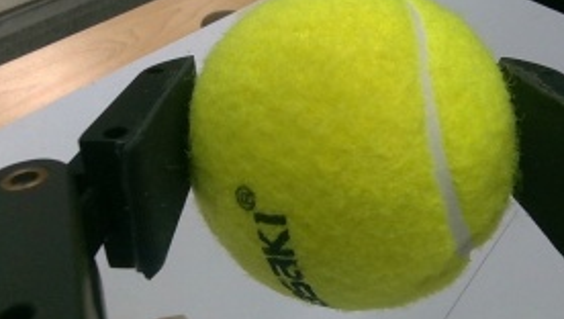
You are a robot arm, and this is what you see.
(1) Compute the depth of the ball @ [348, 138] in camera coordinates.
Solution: From where the picture was taken, the ball @ [348, 138] is about 7.3 centimeters away.
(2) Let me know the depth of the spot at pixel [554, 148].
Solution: The image puts the spot at pixel [554, 148] at a depth of 8.4 centimeters.
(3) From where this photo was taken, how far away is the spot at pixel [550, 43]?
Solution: Looking through the camera, the spot at pixel [550, 43] is about 40.2 centimeters away.
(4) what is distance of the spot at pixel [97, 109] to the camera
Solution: The distance between the lens and the spot at pixel [97, 109] is 33.5 centimeters.
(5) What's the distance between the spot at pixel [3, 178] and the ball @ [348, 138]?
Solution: The segment joining the spot at pixel [3, 178] and the ball @ [348, 138] has a length of 5.7 centimeters.
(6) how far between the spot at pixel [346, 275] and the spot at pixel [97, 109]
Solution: The distance from the spot at pixel [346, 275] to the spot at pixel [97, 109] is 29.9 centimeters.
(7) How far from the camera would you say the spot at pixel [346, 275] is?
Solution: The depth at the spot at pixel [346, 275] is 8.2 centimeters.
